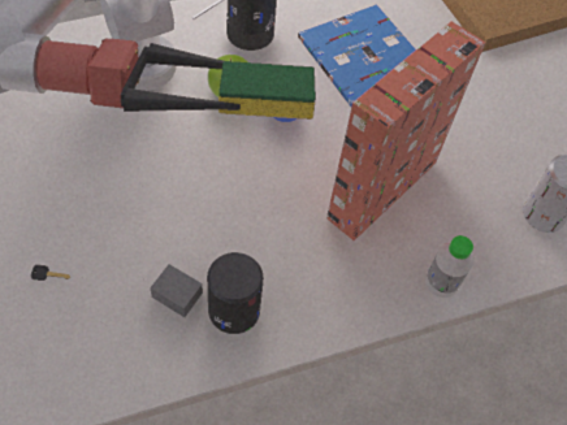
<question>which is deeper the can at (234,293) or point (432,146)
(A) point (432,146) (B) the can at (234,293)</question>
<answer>(A)</answer>
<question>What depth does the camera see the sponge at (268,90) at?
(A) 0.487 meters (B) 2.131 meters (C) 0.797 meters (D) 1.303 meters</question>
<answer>(C)</answer>
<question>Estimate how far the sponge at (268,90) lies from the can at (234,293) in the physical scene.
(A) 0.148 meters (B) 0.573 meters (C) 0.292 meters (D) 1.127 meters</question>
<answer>(C)</answer>
